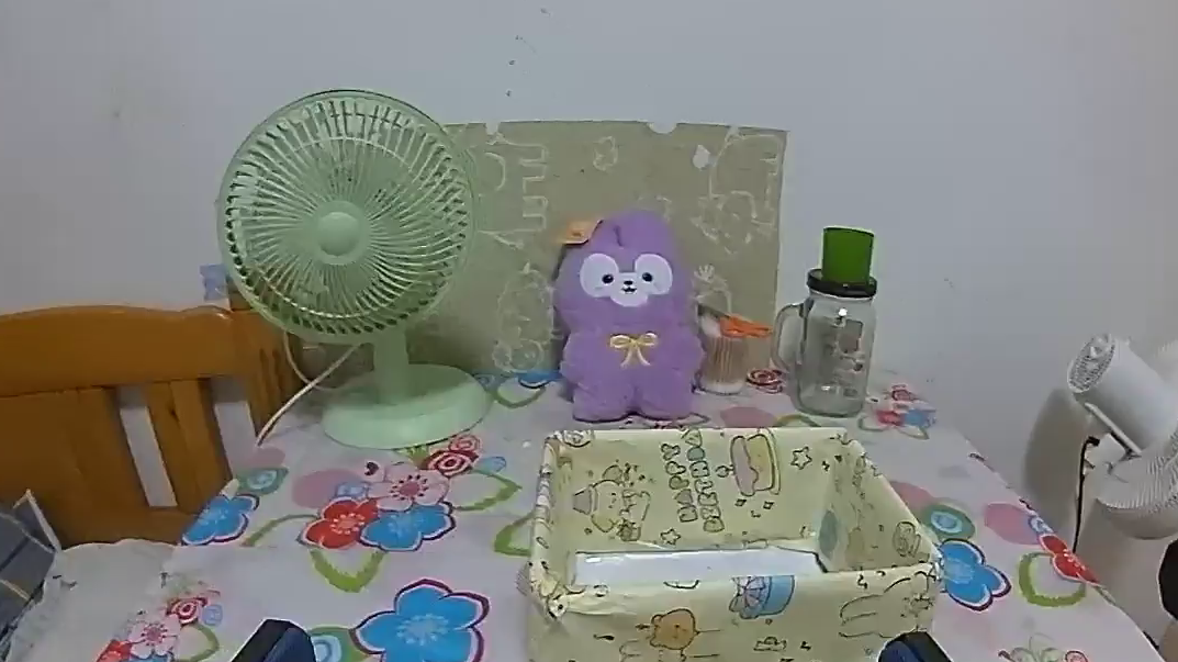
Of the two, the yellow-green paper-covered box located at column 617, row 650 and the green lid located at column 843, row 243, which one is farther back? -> The more distant is the green lid.
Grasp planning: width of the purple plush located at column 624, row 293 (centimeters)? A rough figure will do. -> Somewhere near 13 cm.
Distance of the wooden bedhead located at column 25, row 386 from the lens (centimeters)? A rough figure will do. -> Its depth is about 70 cm.
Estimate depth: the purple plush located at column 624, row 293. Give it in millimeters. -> Somewhere near 640 mm.
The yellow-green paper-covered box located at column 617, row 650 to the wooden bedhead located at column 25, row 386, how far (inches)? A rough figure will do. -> Looks like 36 in.
